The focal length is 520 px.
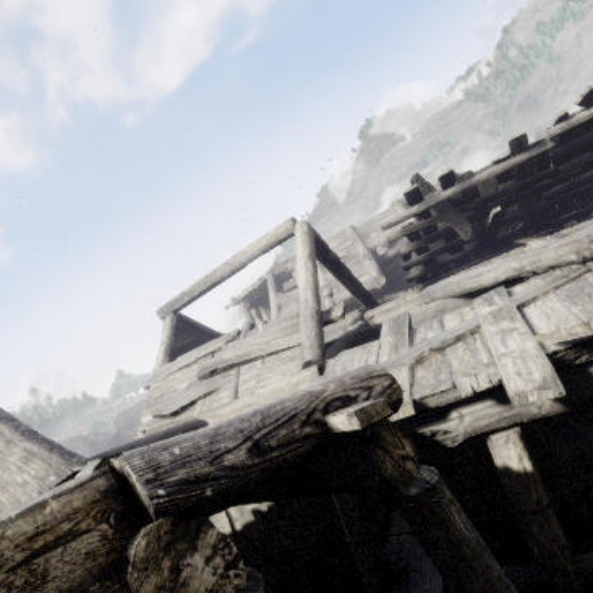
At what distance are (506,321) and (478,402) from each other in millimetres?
1253

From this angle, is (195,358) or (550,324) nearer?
(550,324)

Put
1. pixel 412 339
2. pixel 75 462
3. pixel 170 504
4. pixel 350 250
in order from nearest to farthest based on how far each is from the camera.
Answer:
pixel 170 504, pixel 75 462, pixel 412 339, pixel 350 250

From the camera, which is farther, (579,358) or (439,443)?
(439,443)

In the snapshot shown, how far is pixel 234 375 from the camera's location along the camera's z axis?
36.2 feet

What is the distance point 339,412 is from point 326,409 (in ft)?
0.33

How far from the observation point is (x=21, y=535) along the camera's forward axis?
1.82 m

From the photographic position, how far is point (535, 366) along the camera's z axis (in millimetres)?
6115

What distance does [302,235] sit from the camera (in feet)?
43.4

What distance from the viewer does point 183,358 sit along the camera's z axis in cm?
1253

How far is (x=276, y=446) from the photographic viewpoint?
2.84 meters

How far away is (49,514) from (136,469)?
43 cm

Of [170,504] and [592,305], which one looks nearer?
[170,504]

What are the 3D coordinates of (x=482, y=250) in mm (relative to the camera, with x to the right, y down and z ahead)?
(5132, -1165, 16220)

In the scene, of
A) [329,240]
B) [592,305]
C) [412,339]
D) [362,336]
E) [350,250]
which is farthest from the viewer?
[329,240]

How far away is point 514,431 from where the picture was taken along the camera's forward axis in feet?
22.2

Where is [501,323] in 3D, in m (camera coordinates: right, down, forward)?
(2.66, 0.42, 7.47)

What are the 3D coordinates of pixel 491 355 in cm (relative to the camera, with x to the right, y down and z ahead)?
(237, 79, 690)

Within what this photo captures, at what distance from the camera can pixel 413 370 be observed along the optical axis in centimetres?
759

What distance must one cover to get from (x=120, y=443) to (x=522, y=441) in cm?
5124

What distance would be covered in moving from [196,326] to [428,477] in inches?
508

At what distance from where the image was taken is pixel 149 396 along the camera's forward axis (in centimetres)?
1224

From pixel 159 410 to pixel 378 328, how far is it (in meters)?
5.17
